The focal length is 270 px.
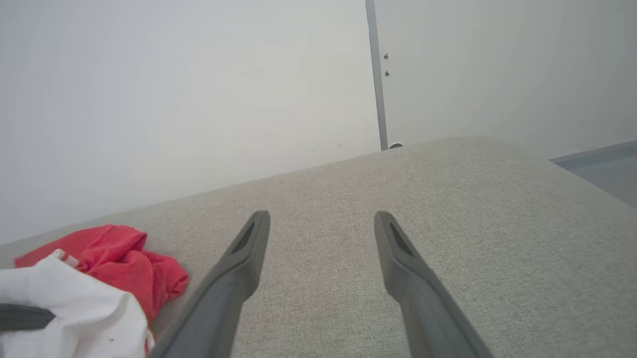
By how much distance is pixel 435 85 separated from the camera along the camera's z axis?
661 mm

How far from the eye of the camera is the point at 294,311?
214 millimetres

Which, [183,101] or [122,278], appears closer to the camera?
[122,278]

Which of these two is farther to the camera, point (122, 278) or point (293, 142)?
point (293, 142)

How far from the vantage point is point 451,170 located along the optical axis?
34.7 centimetres

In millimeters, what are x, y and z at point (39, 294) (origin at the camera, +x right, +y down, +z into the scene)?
(-167, 69, 154)

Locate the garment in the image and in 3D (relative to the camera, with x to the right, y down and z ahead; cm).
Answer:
(113, 253), at (-17.0, 6.2, 22.1)

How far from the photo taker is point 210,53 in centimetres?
51.7

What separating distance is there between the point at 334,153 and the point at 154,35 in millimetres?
434

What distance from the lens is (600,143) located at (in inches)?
31.04

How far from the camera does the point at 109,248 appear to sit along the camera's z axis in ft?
0.732

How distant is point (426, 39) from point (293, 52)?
0.316 meters

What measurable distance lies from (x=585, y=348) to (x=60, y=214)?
92.0 centimetres

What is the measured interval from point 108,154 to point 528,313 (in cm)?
74.1

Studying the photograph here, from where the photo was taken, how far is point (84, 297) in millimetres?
161

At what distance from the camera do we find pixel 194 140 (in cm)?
59.0

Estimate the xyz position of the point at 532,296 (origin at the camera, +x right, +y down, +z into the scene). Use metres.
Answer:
(0.154, 0.085, 0.189)

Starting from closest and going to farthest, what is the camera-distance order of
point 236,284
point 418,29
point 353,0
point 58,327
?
point 236,284 → point 58,327 → point 353,0 → point 418,29
